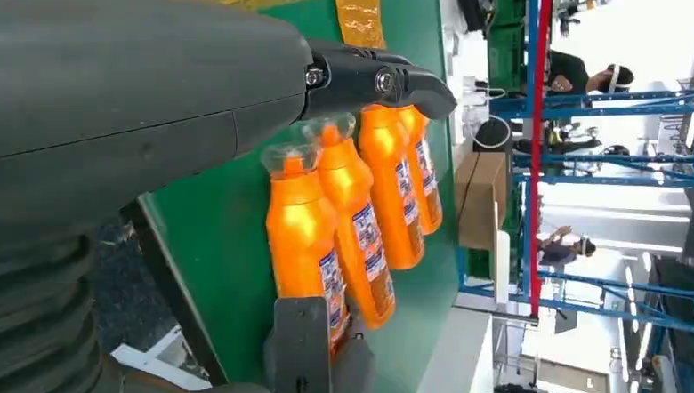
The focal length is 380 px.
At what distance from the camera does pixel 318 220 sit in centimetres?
35.7

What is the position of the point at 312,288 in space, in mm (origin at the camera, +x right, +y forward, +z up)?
(-33, 364, -88)

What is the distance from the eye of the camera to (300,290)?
363 mm

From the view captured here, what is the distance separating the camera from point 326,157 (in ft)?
1.401

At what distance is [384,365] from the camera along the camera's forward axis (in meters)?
0.681

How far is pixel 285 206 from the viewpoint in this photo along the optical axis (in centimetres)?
35.2

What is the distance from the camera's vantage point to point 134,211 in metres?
0.286

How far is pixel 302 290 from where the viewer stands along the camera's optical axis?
1.191 ft

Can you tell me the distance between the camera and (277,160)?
34.5cm

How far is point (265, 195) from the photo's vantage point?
1.290ft
